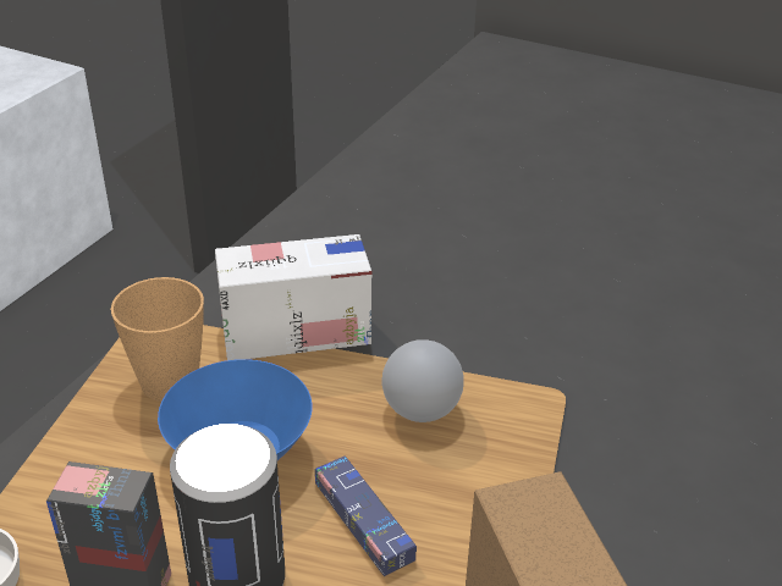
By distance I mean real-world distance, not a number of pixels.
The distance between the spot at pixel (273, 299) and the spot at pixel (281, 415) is 10.5 cm.
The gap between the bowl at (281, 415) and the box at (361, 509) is 2.4 cm.
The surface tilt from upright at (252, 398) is 33°.
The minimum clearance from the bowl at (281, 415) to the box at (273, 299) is 5.3 cm.
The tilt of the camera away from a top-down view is 53°.
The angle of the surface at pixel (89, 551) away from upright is 0°.
